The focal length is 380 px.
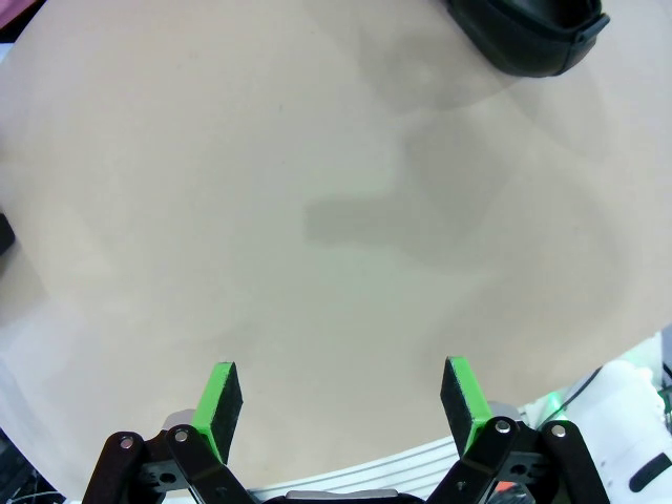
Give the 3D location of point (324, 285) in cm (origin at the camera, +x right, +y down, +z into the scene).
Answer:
(-0.9, 2.0, 30.3)

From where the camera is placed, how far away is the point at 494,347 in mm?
306

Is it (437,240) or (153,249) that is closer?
(437,240)

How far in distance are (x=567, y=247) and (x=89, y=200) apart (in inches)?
16.55

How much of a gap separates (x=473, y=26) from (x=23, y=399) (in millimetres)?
745

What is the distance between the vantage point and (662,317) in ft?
0.903

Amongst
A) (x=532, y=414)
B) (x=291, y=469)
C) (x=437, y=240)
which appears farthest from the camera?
(x=532, y=414)

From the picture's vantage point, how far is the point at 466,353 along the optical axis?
1.018 feet

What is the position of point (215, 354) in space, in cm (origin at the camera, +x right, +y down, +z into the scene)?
(-11.4, 9.0, 34.2)

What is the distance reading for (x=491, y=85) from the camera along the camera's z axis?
0.236 m

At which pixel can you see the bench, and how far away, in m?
(316,209), 0.284 m

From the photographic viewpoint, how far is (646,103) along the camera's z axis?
21.7 centimetres

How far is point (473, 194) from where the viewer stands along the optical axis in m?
0.265

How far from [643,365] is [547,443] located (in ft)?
1.768

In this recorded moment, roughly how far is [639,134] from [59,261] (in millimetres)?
561

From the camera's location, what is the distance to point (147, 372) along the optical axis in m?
0.365

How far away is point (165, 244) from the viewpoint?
0.309m

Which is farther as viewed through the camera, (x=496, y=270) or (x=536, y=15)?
(x=496, y=270)
